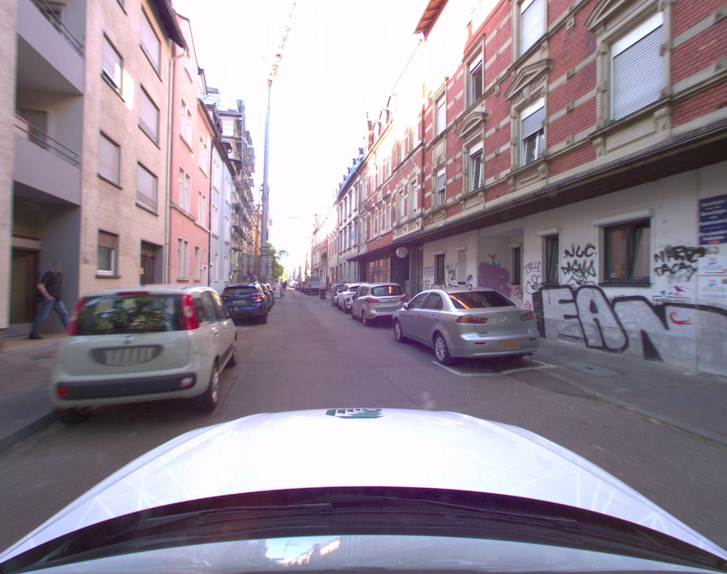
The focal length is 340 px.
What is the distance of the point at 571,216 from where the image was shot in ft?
28.3

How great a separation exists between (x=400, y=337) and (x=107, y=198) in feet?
30.6

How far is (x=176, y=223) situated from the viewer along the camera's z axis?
1544 cm

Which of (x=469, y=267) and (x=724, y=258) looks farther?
(x=469, y=267)

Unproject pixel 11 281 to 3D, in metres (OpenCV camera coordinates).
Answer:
(-6.72, -0.11, 6.22)

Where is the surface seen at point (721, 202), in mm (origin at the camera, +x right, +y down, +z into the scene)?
(5767, -1359, 5763)

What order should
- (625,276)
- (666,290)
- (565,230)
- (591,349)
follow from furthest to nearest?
(565,230) → (591,349) → (625,276) → (666,290)

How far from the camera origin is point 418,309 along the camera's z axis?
798 centimetres

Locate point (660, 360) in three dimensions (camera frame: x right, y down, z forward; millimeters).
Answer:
(5509, 1351, 6669)

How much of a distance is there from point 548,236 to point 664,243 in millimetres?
2973

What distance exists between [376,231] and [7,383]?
2323cm

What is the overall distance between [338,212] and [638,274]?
40.2 metres

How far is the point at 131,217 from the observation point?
1120cm

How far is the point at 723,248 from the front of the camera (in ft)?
18.9

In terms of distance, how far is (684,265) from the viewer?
6228 mm

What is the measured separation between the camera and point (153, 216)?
13118 mm

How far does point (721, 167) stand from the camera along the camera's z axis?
18.9 ft

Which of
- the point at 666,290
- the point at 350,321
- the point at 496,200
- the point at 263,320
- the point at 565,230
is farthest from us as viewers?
the point at 350,321

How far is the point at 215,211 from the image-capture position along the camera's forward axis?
84.2ft

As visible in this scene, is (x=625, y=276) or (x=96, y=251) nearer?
(x=625, y=276)

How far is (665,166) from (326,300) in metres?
27.3

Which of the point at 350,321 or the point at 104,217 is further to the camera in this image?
the point at 350,321

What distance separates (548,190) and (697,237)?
2.59m
